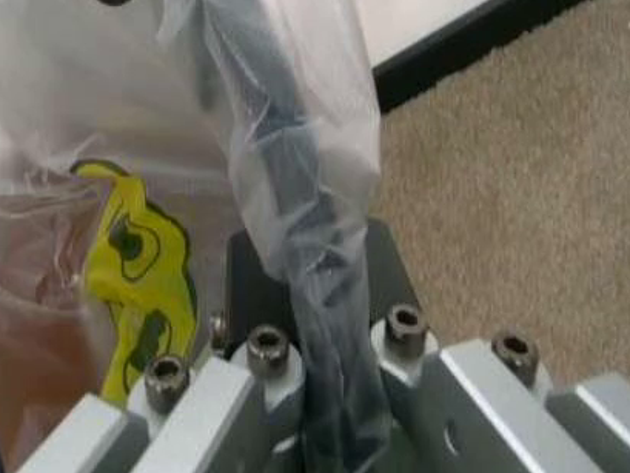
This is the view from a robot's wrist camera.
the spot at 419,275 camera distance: 49 centimetres
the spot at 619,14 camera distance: 52 centimetres
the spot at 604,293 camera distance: 43 centimetres
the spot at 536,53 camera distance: 53 centimetres
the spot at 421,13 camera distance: 51 centimetres
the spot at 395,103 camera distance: 56 centimetres
